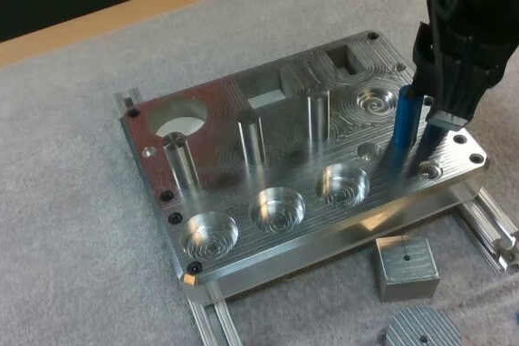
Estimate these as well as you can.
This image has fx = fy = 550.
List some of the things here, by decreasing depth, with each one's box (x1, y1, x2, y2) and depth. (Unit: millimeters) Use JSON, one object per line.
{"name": "silver metal board", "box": [120, 32, 488, 303], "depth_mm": 413}
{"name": "silver metal peg", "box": [306, 89, 330, 142], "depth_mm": 399}
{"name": "metal cube block", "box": [373, 236, 440, 302], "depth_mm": 397}
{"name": "silver metal peg", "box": [237, 109, 266, 165], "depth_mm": 384}
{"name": "silver metal peg", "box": [163, 132, 199, 189], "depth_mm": 376}

